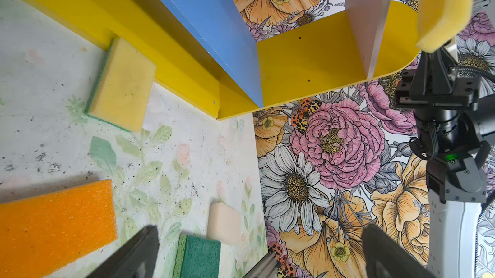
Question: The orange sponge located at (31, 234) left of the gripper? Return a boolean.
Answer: True

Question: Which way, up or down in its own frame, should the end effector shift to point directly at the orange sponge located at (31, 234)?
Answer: down

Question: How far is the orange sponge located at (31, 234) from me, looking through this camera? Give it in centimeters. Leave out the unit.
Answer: 18.8

